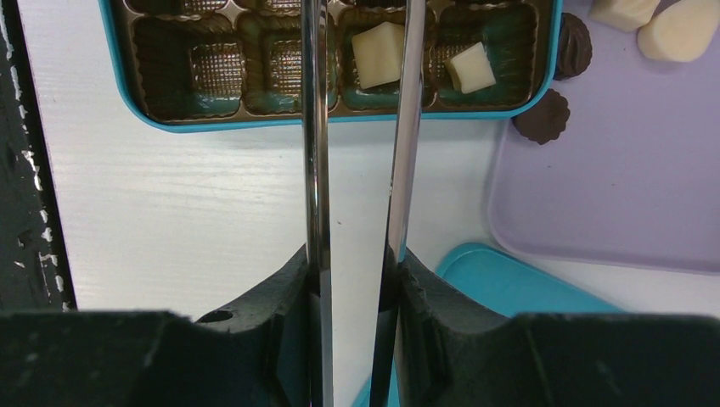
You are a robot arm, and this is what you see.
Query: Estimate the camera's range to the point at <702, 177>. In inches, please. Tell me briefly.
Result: From the lens, the point at <702, 177> is about 8.9 in away.
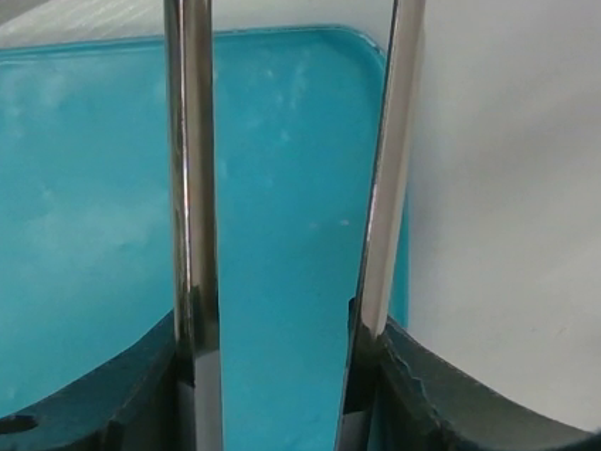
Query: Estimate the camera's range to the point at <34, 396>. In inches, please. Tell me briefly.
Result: From the lens, the point at <34, 396> is about 9.5 in away.
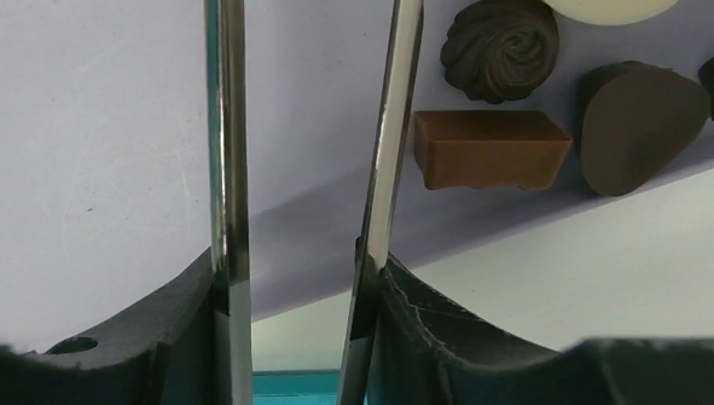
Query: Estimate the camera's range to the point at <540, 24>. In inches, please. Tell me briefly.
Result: From the lens, the point at <540, 24> is about 5.0 in away.
